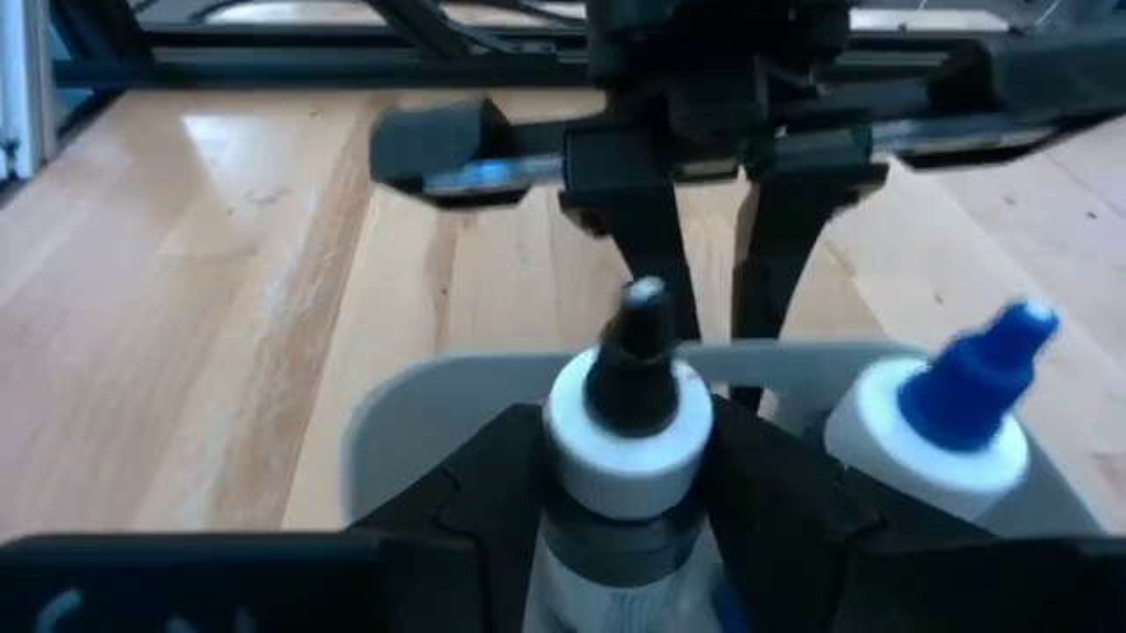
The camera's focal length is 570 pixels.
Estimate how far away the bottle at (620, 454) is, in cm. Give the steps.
Physical size ≈ 2.4 cm
Opposite edges: (549, 452), (700, 458)
Apparent size = √((700 − 549)² + (458 − 452)²) = 151 px
Distance = focal length × physical size / apparent size = 570 × 2.4 / 151 = 9.1 cm
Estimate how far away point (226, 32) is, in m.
0.373
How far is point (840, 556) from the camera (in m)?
0.060
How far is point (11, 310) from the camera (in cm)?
22.4
